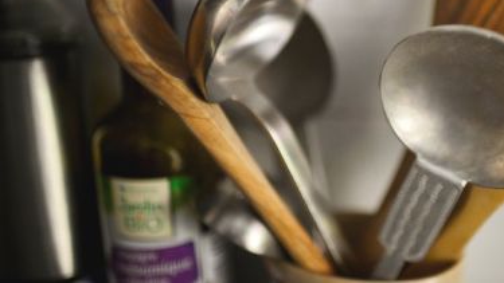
How long would a straight line from the bottle neck located at (163, 4) to the wooden spoon handle located at (175, 89) be? -> Close to 7.1 centimetres.
How far away from the viewer does the wooden spoon handle located at (175, 89) sit? -> About 48.0 centimetres from the camera.
is the ladle handle located at (301, 176) further away than 20 centimetres from cam -> yes
depth check: the spot at (471, 109) beyond the spot at (74, 176)? -> no
Please report the distance between the lens and the bottle neck located at (163, 4). -> The bottle neck located at (163, 4) sits about 53.5 centimetres away.
Tell me if the spot at (116, 148) is beyond 90 centimetres from the camera. -> no
